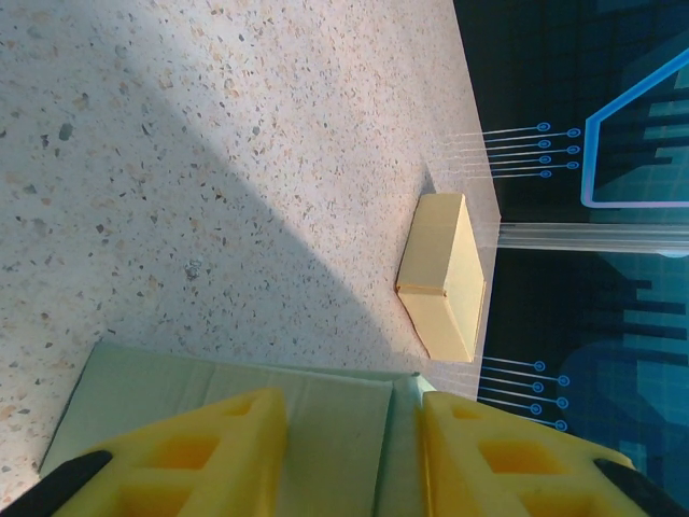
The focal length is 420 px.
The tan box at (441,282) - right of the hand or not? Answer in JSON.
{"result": true}
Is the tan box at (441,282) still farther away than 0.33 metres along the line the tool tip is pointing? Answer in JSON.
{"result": false}
